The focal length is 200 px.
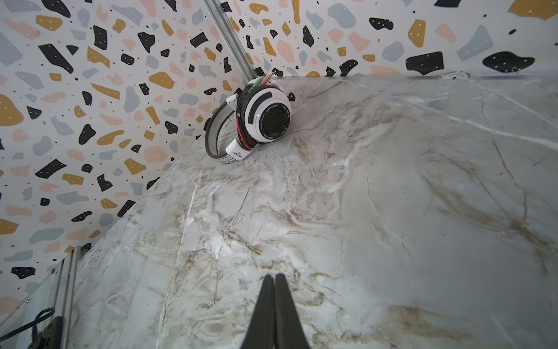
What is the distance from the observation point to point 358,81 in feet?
1.34

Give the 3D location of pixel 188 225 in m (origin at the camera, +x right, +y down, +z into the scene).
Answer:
(-0.168, 0.097, 0.384)

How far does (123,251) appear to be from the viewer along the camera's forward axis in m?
0.43

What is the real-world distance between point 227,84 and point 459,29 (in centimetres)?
60.2

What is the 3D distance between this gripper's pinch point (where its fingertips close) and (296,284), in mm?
157

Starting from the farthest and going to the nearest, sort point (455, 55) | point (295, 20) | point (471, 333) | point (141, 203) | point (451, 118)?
point (141, 203), point (295, 20), point (455, 55), point (451, 118), point (471, 333)

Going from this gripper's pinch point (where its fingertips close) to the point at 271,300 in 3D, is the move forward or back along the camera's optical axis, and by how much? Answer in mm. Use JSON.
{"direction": "back", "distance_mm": 19}

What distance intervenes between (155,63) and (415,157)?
65.5cm

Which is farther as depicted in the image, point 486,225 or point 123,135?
point 123,135

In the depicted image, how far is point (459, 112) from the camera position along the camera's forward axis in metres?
0.27

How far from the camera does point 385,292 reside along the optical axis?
7.50 inches

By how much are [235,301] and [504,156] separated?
34.7 cm

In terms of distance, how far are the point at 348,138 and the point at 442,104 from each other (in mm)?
135

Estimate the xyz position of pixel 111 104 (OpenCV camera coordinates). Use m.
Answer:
(-0.432, -0.168, 0.519)

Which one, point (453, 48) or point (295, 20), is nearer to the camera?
point (453, 48)

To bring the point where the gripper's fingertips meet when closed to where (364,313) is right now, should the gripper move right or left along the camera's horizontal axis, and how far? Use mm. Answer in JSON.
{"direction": "right", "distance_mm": 88}

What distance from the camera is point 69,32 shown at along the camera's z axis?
442 mm

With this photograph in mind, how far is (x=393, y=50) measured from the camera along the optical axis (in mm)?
367

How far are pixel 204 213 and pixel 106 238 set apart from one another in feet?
1.08

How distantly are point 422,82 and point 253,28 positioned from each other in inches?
18.12

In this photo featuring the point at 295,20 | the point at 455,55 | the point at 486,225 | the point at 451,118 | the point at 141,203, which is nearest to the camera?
the point at 486,225

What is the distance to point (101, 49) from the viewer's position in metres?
0.48

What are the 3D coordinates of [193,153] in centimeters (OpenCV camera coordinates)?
(-23.4, -5.1, 56.3)

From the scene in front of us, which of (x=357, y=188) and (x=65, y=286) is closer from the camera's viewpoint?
(x=357, y=188)

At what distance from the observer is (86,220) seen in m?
0.55

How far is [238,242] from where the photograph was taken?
1.002 feet

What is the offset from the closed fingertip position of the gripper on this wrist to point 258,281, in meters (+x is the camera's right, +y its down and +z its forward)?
(-0.020, 0.082, 0.160)
